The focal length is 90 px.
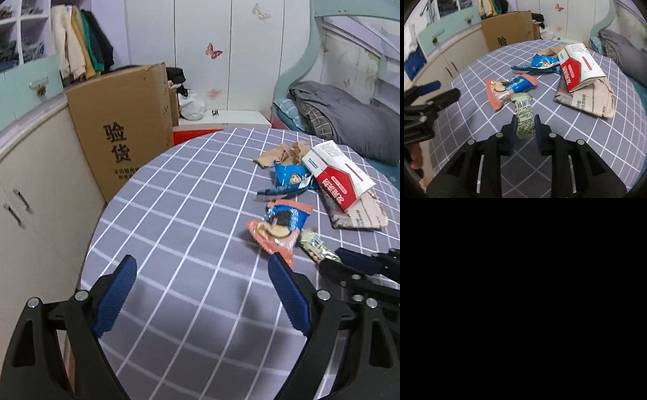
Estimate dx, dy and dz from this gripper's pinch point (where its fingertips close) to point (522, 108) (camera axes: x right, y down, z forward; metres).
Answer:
(-0.006, -0.016, 0.002)

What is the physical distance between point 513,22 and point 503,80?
28.05 inches

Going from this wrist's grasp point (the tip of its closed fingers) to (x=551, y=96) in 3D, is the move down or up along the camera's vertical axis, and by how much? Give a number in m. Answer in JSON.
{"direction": "up", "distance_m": 0.032}

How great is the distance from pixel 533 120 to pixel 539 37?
1257 millimetres

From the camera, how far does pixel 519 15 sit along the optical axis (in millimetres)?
563

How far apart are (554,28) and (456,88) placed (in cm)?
145.9

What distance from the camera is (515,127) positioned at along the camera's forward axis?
9.5 cm

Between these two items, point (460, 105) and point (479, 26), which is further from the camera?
point (479, 26)

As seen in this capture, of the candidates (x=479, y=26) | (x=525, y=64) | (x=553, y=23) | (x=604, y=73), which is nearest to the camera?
(x=604, y=73)

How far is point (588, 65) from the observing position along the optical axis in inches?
4.57

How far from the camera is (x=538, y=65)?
0.624ft

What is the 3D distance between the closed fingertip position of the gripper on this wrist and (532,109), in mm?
19

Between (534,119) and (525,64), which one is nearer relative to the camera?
(534,119)

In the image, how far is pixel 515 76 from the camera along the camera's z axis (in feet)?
0.578

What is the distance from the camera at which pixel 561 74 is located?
18.2 centimetres

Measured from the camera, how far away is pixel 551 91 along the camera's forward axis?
15.7 cm

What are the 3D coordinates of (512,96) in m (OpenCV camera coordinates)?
(-0.020, 0.004, 0.142)

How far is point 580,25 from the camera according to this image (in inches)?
34.77

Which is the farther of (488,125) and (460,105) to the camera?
(460,105)

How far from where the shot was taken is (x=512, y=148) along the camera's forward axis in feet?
0.220

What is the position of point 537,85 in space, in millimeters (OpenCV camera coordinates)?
(20, -14, 168)

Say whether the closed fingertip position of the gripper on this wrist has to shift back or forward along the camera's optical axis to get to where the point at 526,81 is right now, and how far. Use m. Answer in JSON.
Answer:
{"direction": "forward", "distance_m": 0.026}

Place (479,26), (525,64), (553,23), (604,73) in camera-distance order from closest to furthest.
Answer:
(604,73) < (525,64) < (479,26) < (553,23)

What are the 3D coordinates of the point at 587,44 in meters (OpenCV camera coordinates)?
(0.939, -0.744, 1.054)

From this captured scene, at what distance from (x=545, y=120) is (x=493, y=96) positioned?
8.6 cm

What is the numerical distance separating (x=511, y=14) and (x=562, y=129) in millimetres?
835

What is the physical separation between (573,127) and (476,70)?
25.9 cm
